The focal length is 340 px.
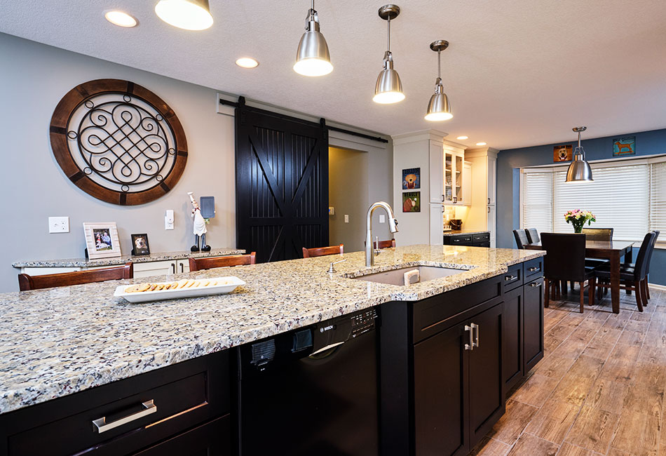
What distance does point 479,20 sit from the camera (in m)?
2.24

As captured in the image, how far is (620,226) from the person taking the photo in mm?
5867

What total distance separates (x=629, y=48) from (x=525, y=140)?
11.4 feet

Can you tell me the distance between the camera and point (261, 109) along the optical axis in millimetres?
3844

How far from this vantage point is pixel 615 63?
2.88m

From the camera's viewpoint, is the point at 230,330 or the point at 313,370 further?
the point at 313,370

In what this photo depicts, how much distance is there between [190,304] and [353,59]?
2.39 metres

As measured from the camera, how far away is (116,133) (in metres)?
2.86

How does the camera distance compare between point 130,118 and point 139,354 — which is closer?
point 139,354

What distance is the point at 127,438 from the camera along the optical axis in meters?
0.69

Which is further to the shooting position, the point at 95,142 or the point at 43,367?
the point at 95,142

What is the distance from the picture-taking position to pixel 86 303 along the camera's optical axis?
3.74 feet

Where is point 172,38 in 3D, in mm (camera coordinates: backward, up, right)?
(-2445, 1346, -1142)

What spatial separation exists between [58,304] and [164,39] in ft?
6.89

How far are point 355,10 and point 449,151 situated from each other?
4.18 meters

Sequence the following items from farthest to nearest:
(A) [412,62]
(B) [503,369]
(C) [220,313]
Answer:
1. (A) [412,62]
2. (B) [503,369]
3. (C) [220,313]

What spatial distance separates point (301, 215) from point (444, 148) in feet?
9.62

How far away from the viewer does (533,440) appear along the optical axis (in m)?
1.86

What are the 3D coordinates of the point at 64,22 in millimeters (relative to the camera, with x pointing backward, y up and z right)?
(-2230, 1333, -1748)

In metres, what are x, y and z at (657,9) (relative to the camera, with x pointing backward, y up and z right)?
(-2.12, 1.35, 2.00)

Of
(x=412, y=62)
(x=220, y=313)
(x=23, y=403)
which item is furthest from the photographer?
(x=412, y=62)

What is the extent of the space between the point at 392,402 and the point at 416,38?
92.5 inches

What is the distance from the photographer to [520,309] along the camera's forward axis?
224 centimetres
